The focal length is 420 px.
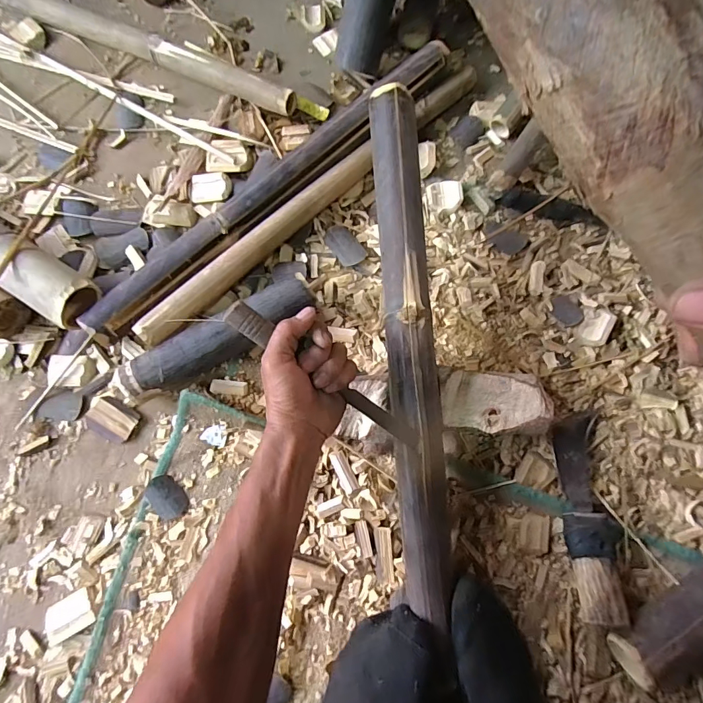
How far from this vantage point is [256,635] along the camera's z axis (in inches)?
11.55

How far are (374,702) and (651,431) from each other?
17.85 inches

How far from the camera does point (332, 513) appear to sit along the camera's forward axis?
0.510 meters

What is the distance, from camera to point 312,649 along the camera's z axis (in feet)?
1.565

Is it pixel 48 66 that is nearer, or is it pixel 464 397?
pixel 464 397

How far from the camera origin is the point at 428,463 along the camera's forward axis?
44.6 centimetres

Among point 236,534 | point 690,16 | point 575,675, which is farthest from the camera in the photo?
point 575,675

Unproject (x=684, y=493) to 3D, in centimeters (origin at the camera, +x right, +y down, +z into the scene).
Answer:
(41.5, 17.7, 52.1)

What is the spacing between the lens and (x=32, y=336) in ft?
1.877

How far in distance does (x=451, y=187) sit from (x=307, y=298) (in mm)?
286

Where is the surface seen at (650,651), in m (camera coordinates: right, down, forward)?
(0.303, 0.304, 0.424)

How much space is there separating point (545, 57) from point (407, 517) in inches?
16.32

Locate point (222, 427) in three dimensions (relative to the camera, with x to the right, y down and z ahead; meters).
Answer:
(-0.167, 0.098, 0.540)

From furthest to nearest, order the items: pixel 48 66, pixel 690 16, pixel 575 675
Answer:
pixel 48 66 → pixel 575 675 → pixel 690 16

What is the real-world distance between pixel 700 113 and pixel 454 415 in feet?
1.262

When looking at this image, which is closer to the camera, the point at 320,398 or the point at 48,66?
the point at 320,398

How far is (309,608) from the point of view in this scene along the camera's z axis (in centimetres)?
48.5

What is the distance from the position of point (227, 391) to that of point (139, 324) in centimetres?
13.8

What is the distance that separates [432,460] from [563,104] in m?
0.353

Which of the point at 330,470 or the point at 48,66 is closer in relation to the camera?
the point at 330,470

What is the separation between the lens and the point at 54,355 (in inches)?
22.37

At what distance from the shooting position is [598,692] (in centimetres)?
45.6

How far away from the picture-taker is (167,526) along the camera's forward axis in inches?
20.02
